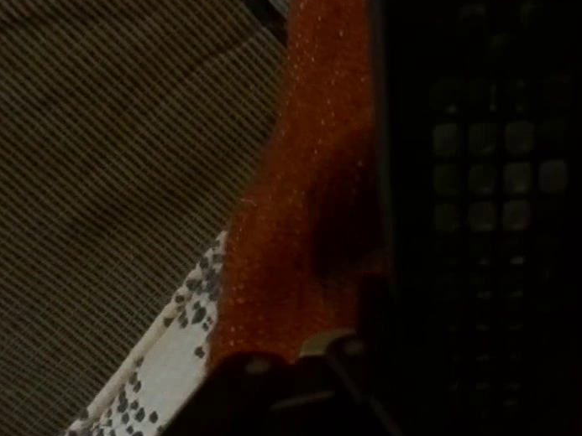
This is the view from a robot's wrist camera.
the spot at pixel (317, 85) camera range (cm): 26.0
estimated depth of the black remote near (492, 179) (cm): 11.9
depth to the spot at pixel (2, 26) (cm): 38.7
